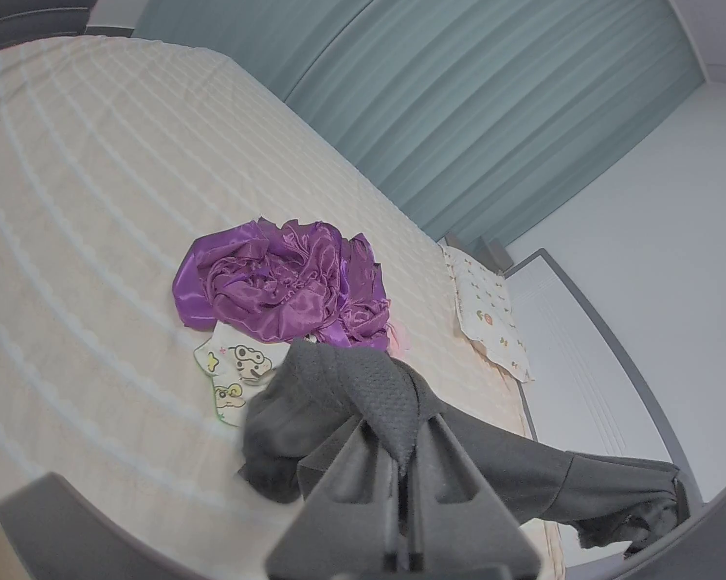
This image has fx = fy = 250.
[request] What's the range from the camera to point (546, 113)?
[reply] In this image, the depth of point (546, 113) is roughly 1017 millimetres.
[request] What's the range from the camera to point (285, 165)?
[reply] In this image, the depth of point (285, 165) is roughly 711 millimetres.
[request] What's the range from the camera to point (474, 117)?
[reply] In this image, the depth of point (474, 117) is roughly 1145 millimetres.
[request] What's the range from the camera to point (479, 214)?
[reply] In this image, the depth of point (479, 214) is roughly 1511 millimetres.
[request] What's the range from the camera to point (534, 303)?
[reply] In this image, the depth of point (534, 303) is roughly 1065 millimetres.
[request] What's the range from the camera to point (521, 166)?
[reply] In this image, the depth of point (521, 166) is roughly 1252 millimetres.
